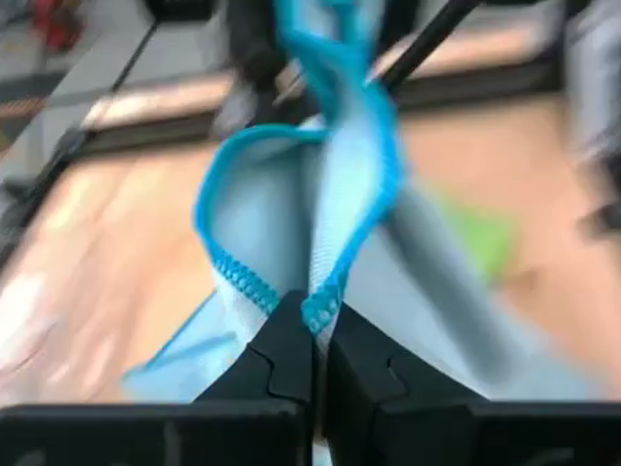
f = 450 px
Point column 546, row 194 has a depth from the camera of forty-eight centimetres.
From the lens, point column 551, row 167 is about fifty centimetres away.
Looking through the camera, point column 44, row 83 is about two hundred ninety-nine centimetres away.
